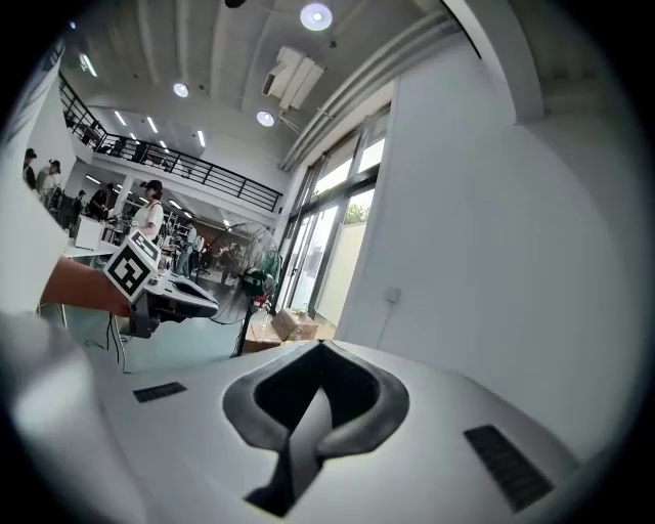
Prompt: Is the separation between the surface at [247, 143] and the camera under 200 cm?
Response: No

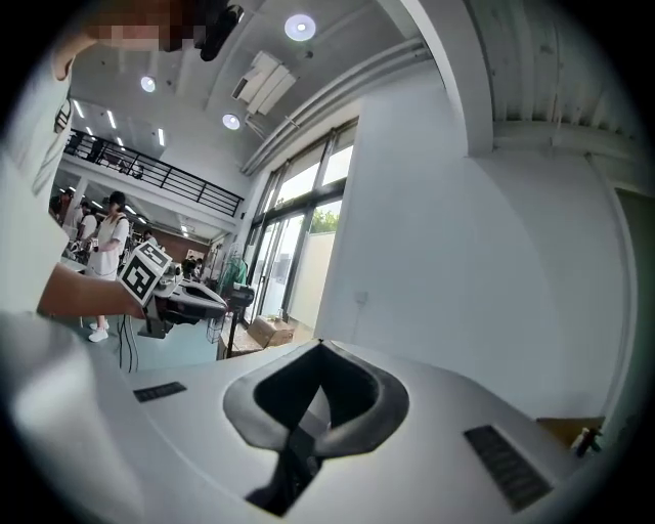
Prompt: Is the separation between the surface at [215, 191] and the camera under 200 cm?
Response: No

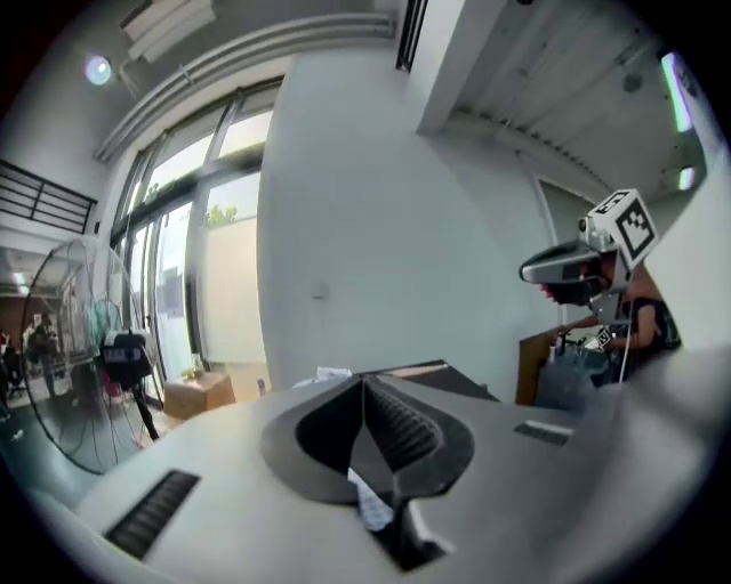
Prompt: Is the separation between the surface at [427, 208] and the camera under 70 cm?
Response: No

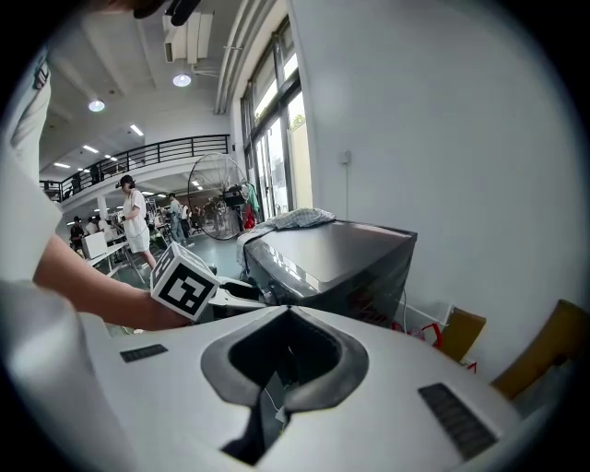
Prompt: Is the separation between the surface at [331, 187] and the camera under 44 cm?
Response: No

